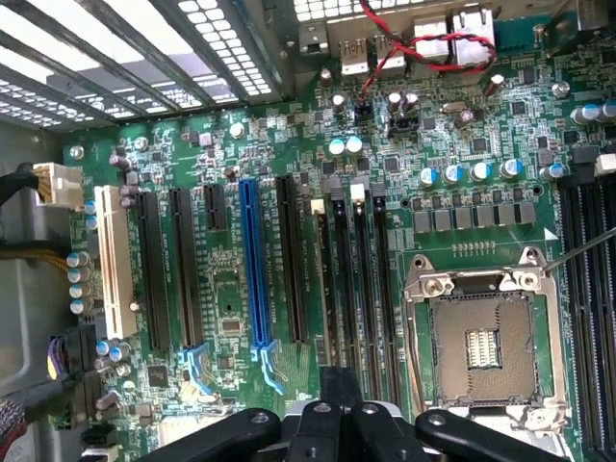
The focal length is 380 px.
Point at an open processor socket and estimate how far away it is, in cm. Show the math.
Location: (480, 346)
Endpoints: (412, 349), (560, 338)
Apparent span = √((560 - 412)² + (349 - 338)²) = 148 px
Physical span ≈ 7.5 cm
Depth = focal length × physical span / apparent span = 380 × 7.5 / 148 = 19.3 cm
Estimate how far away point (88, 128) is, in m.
0.225
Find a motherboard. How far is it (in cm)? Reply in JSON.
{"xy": [230, 318], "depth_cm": 21.6}
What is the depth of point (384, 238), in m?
0.200
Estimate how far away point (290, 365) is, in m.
0.212
